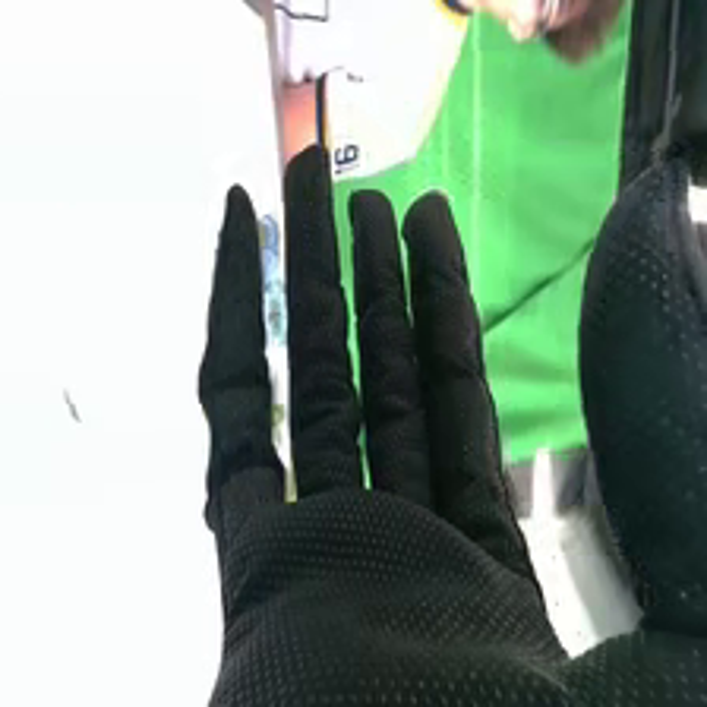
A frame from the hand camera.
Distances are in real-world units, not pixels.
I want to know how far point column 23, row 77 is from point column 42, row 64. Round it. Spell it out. One centimetre
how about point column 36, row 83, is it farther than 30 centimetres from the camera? No
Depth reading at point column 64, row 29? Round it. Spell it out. Fifteen centimetres
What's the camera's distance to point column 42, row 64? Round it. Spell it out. Fourteen centimetres
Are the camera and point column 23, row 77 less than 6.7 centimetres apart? No
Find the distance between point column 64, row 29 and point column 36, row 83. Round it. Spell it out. Two centimetres
